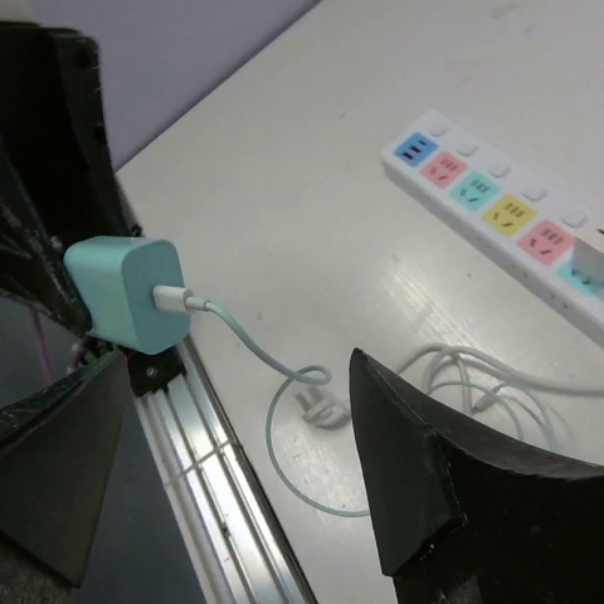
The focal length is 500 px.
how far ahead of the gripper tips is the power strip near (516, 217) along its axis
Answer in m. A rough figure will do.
Close to 0.26 meters.

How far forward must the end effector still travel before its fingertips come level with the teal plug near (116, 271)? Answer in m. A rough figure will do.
It's 0.04 meters.

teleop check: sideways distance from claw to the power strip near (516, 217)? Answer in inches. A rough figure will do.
9 inches to the right or so.

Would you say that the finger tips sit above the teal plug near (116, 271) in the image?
No.

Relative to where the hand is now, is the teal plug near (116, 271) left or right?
That's left.

